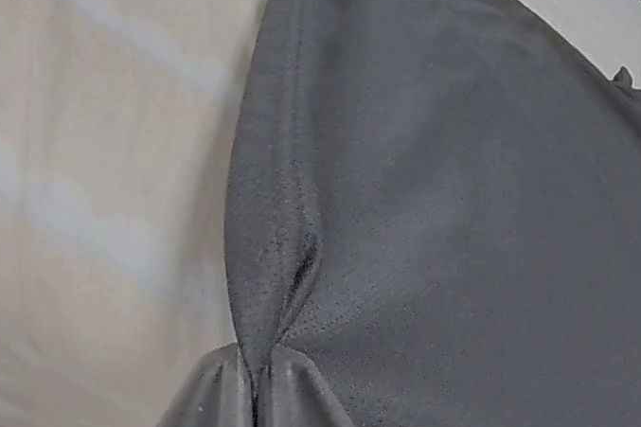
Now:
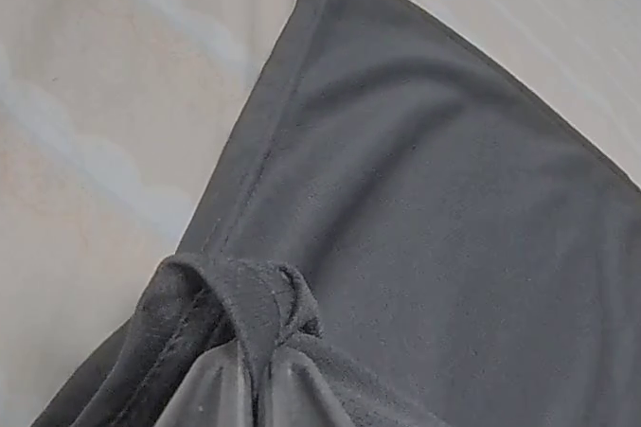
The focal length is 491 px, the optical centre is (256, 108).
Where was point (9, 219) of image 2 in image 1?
[79, 74]
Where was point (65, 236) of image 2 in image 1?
[127, 88]
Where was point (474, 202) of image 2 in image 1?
[443, 85]
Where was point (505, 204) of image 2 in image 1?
[468, 90]
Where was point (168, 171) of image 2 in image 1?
[200, 45]
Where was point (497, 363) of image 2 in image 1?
[485, 206]
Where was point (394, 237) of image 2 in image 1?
[385, 102]
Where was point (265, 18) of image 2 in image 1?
out of view
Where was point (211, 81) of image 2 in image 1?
out of view
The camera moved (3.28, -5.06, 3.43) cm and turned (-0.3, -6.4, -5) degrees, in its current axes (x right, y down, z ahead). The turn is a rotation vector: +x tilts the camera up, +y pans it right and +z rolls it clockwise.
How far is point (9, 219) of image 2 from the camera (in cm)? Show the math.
In image 1: (79, 74)
Lens distortion: too large to triangulate
Estimated depth ≈ 13.6 cm
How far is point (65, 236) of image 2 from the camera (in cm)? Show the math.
In image 1: (127, 88)
Lens distortion: too large to triangulate
Estimated depth ≈ 14.2 cm
